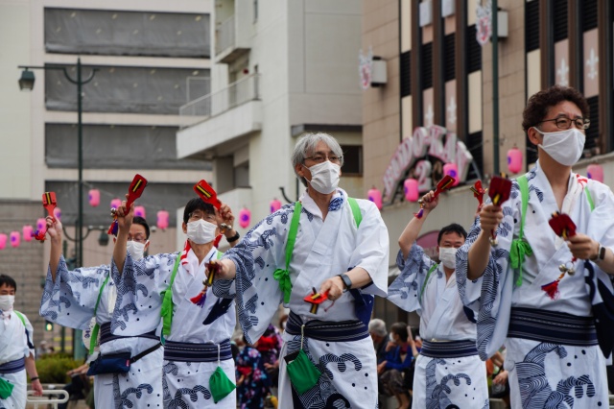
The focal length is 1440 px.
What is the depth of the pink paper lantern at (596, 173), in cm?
2178.1
